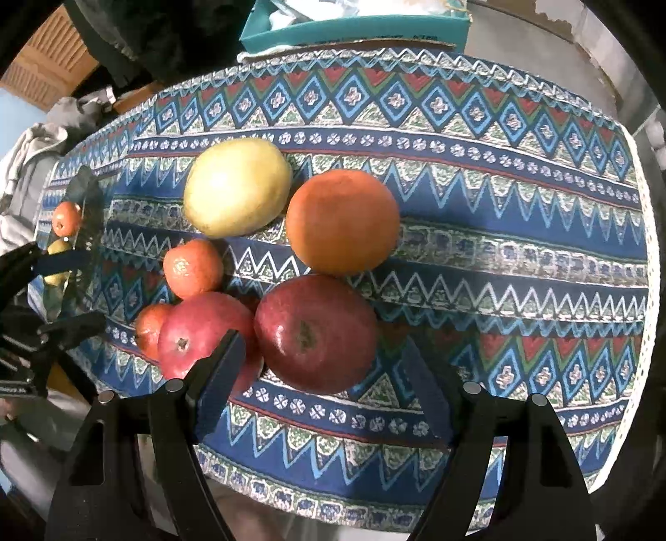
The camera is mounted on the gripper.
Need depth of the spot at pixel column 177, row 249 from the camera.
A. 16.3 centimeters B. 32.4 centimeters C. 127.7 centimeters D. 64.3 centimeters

A

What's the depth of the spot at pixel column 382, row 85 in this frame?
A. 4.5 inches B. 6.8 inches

B

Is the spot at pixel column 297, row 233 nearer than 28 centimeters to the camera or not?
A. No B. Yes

B

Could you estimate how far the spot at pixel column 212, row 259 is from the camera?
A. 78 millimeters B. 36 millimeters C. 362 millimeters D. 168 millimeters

D

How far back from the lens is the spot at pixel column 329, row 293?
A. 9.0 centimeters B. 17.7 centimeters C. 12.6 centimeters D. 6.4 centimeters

C

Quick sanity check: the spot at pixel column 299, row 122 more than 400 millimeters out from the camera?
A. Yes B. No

B

